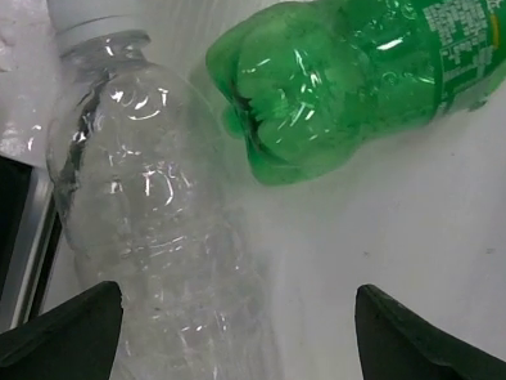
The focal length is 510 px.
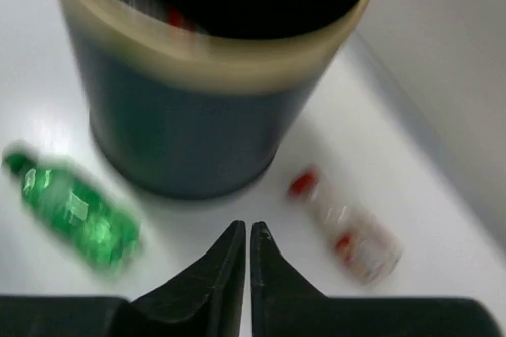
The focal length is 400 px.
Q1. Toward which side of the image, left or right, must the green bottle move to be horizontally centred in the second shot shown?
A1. Right.

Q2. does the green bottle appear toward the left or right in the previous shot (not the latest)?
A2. Right.

